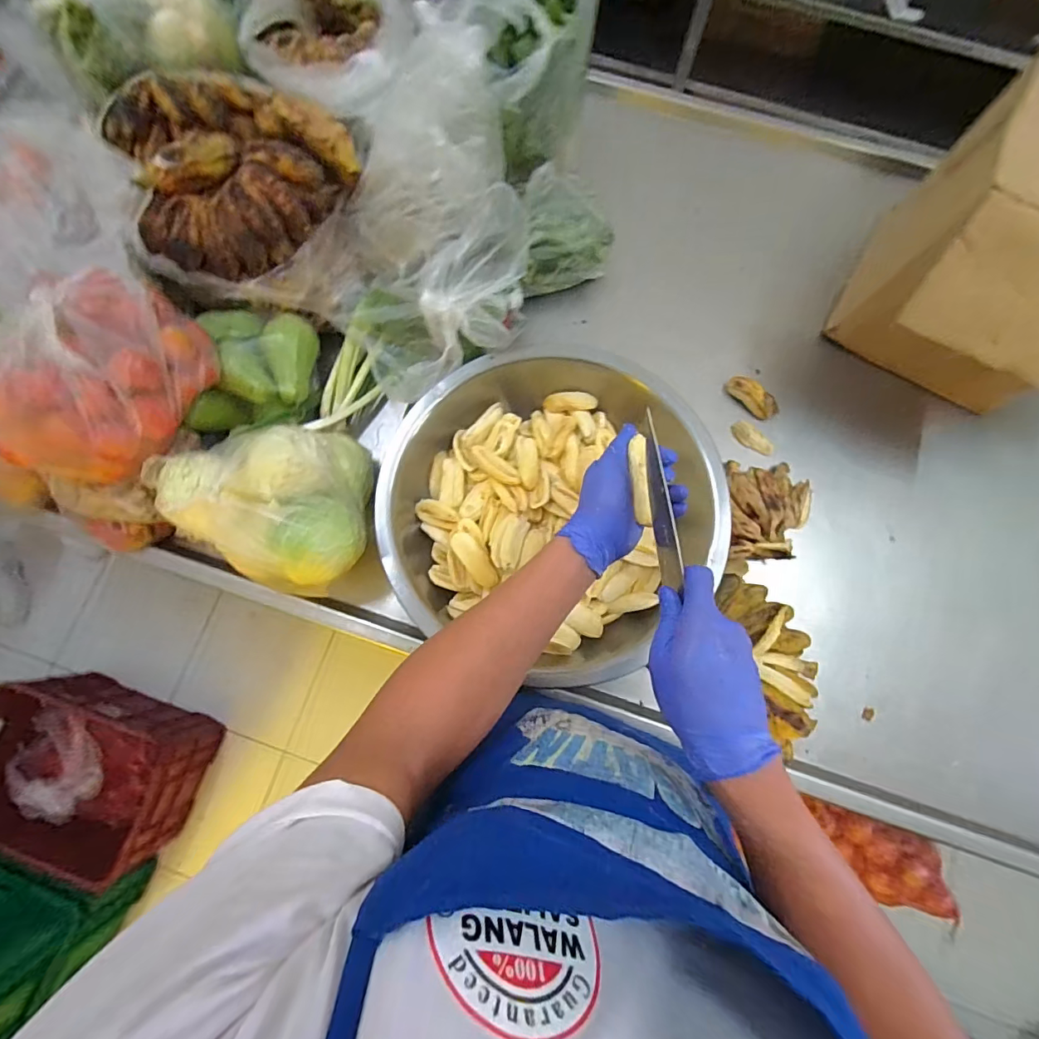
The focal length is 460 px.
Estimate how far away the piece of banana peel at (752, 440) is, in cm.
76.7
